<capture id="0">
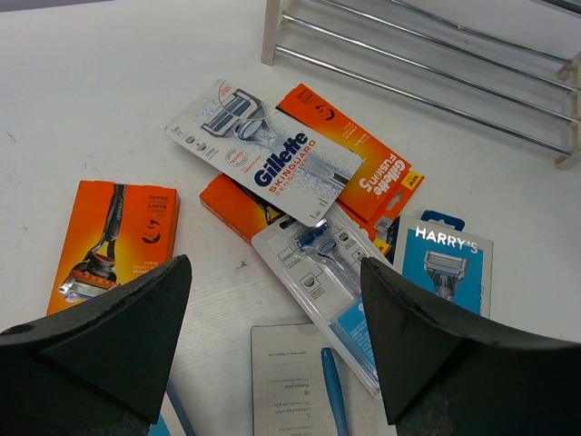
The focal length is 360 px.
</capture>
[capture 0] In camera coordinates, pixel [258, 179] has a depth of 37 cm.
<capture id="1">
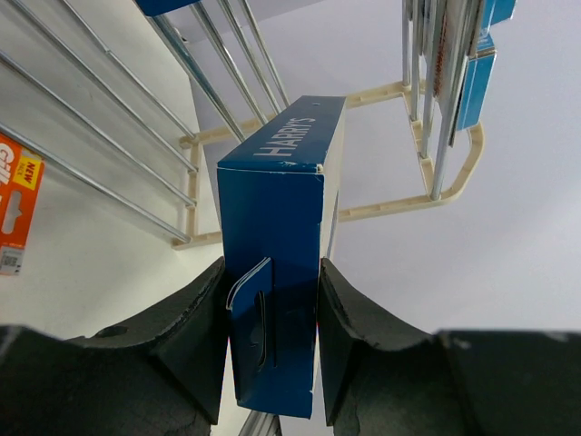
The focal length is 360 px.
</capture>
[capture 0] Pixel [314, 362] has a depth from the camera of 33 cm.
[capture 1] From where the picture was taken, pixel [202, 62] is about 69 cm away.
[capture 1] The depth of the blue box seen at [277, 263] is 12 cm.
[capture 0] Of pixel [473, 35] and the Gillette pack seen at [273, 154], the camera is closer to the Gillette pack seen at [273, 154].
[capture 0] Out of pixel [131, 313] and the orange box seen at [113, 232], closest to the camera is pixel [131, 313].
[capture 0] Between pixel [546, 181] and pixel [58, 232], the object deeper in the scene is pixel [546, 181].
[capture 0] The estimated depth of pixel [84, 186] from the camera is 37 cm.
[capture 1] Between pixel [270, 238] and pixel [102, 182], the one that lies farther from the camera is pixel [102, 182].
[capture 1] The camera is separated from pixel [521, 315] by 61 cm.
